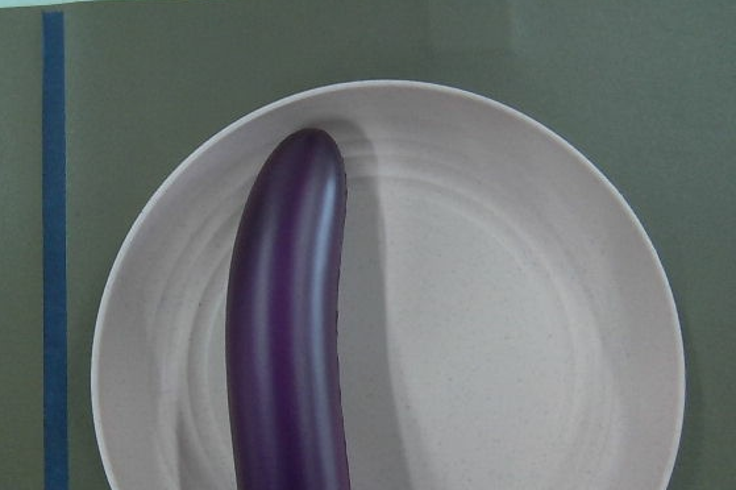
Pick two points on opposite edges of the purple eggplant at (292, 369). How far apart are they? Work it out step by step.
True span ≈ 4.1 cm
Opposite edges: (227, 372), (337, 367)
Apparent span = sqrt((337 - 227)^2 + (372 - 367)^2) = 110 px
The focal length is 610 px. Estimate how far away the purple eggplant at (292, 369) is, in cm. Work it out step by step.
Distance = focal length * true span / apparent span = 610 * 4.1 / 110 = 22.7 cm
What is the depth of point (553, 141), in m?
0.25
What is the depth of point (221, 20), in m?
0.28
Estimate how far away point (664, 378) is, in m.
0.24
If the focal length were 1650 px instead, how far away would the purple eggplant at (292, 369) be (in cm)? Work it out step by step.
Distance = focal length * true span / apparent span = 1650 * 4.1 / 110 = 61.5 cm
